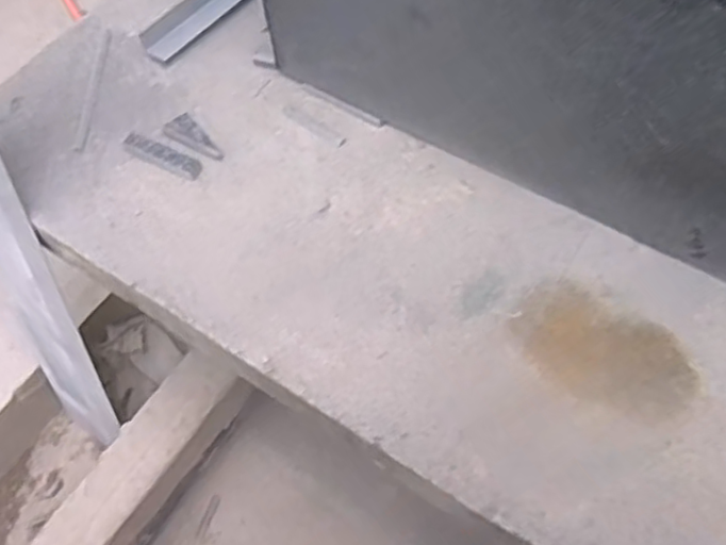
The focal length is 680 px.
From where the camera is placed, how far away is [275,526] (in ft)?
4.76

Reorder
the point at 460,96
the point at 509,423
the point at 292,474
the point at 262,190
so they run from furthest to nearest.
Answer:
the point at 292,474
the point at 262,190
the point at 460,96
the point at 509,423

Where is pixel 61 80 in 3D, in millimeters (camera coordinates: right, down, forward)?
(-499, -318, 1124)

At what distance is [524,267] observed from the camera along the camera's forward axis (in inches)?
35.41

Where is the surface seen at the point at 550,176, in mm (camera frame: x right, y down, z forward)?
(252, -129, 911)

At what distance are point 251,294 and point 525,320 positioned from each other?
36.2 cm

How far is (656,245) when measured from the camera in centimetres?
89.1

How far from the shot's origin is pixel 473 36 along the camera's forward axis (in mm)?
794

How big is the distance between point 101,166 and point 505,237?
1.998ft

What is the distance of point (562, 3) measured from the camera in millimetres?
695

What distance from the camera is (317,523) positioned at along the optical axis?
1.45m

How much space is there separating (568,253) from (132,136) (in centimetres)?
66.7

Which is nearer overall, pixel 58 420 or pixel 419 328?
pixel 419 328

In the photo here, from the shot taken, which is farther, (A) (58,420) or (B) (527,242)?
(A) (58,420)

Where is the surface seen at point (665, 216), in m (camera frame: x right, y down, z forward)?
(0.375, -0.069, 0.843)

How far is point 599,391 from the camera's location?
0.81 meters

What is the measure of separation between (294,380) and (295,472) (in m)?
0.72

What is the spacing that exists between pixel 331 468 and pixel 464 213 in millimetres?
768

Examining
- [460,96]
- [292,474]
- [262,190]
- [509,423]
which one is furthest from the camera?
[292,474]

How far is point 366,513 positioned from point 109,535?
0.52m

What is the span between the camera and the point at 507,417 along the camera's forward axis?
811 millimetres

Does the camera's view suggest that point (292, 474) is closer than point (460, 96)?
No

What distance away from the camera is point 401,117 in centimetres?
99.7
